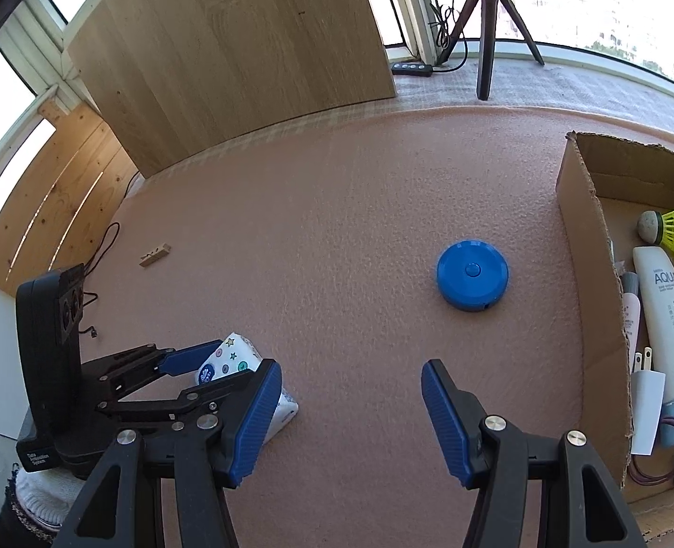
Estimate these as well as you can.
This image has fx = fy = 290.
**Question:** Is point (536, 260) at less than 0.1 m from the camera?
**Answer:** No.

**Question:** Which object has the greater depth, point (102, 318) or point (364, 325)?
**Answer:** Point (102, 318).

**Question:** Tell me the distance from the camera to point (501, 314). Report lengths in m.
**Answer:** 0.170 m.

**Question:** Distance of point (250, 97) from the lens (m)?
**Answer:** 0.369 m.

**Question:** Estimate depth: point (541, 130). Report lengths in m.
**Answer:** 0.227 m.

